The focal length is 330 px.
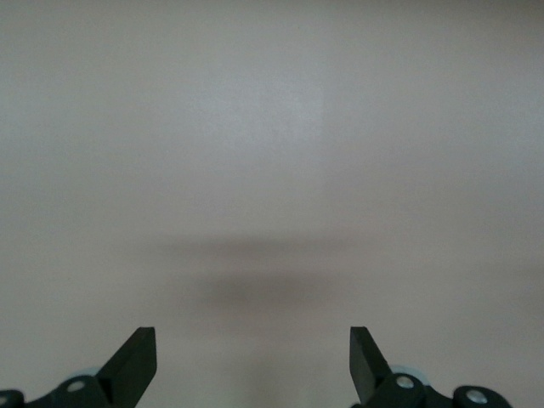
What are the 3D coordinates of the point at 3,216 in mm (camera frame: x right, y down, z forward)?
(-476, 15, 574)

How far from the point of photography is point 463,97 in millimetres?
569

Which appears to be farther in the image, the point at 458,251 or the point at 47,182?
the point at 458,251

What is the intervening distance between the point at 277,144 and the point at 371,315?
0.363 meters

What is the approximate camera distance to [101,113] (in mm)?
555

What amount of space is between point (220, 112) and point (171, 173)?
0.136 meters

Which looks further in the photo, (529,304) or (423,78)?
(529,304)

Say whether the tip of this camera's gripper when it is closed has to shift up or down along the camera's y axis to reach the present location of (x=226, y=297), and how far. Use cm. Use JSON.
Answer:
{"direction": "down", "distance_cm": 10.4}

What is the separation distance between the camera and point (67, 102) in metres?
0.551

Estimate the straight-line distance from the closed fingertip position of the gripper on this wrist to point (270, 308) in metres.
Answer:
0.465

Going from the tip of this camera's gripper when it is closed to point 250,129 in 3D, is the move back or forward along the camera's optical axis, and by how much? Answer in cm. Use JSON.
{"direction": "forward", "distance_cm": 40.1}

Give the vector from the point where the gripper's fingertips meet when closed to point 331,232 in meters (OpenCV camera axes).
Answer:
(0.114, -0.018, 0.431)

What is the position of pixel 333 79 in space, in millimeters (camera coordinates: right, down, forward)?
(100, -218, 558)

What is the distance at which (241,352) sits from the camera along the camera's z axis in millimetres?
622

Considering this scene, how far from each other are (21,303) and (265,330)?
1.473 feet

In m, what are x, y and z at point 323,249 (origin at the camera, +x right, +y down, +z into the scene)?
(0.088, 0.076, 0.599)

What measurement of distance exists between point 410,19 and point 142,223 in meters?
0.579

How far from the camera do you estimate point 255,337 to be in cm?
61.9

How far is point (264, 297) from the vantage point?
1.996 feet

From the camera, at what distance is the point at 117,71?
21.51 inches

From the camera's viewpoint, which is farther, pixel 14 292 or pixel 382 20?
pixel 14 292

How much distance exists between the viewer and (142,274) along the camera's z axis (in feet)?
1.955

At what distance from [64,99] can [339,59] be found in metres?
0.469

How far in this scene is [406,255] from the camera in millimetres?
605

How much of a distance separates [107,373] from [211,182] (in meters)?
0.475
